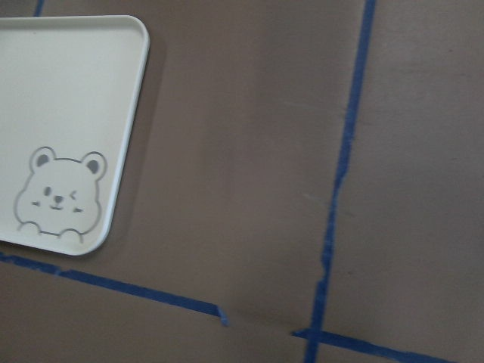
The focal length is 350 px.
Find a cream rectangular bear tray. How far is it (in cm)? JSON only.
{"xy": [69, 99], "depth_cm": 40.6}
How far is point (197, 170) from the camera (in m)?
0.352
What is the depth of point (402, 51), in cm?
32.7
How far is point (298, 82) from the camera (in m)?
0.346
